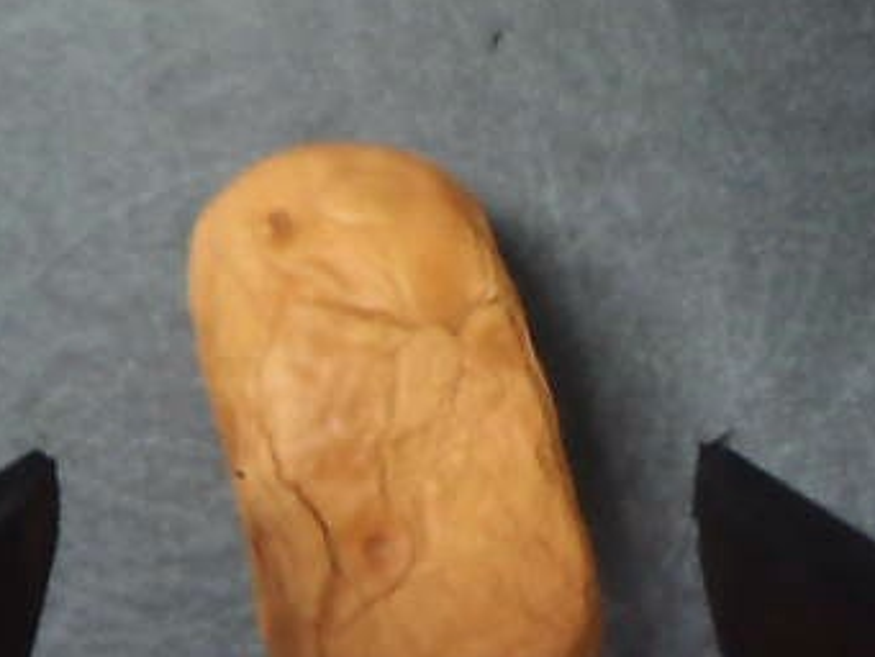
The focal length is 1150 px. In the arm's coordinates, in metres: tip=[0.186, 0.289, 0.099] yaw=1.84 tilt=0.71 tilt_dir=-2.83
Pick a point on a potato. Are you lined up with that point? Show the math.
Potato: pixel (424, 586)
Spot straight below the gripper: (387, 510)
Offset right in the image ≈ 0.006 m
Offset up in the image ≈ -0.010 m
Image right, in the arm's axes = (cos(yaw), sin(yaw)) = (cos(1.84), sin(1.84)) = (-0.266, 0.964)
Image up, in the arm's axes = (-sin(yaw), cos(yaw)) = (-0.964, -0.266)
Move = offset right × image right + offset up × image up = 0.006 × (-0.266, 0.964) + (-0.010) × (-0.964, -0.266) = (0.008, 0.008) m
Target = tip + move = (0.186, 0.289) + (0.008, 0.008) = (0.194, 0.297) m
Distance to move = √(0.008² + 0.008²) = 0.011 m
Lined up (within 0.02 m)? 0.011 < 0.02, so yes
